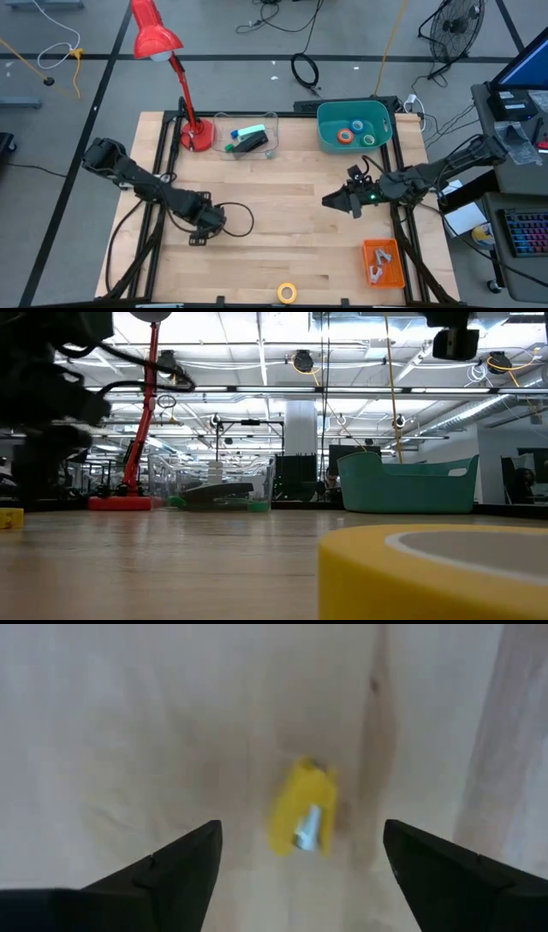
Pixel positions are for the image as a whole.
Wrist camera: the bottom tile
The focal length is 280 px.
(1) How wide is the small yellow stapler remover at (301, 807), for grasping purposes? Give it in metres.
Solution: around 0.027 m
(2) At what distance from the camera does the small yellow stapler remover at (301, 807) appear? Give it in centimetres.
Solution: around 11.4 cm
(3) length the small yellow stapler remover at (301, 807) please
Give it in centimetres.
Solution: around 4.1 cm
